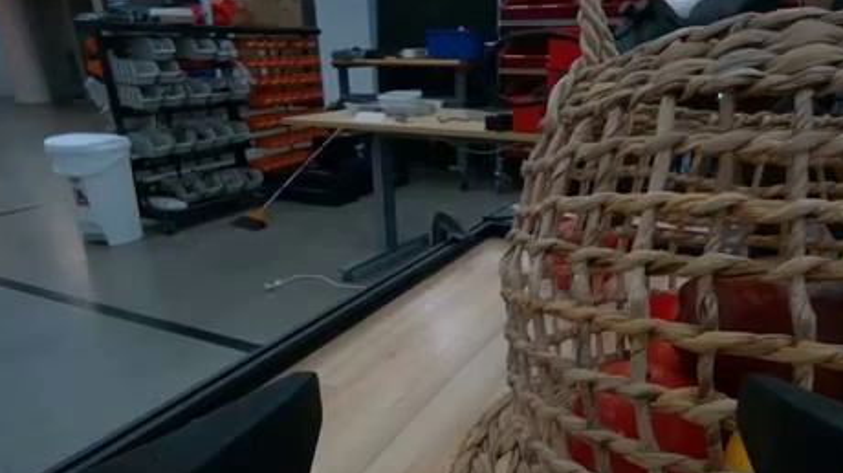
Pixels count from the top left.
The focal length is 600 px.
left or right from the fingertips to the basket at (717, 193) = right
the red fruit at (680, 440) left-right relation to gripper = right
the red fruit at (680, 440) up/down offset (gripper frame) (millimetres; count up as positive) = -61
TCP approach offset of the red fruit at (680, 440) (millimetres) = 80
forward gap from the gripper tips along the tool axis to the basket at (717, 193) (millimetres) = 91
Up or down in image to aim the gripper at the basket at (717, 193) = up
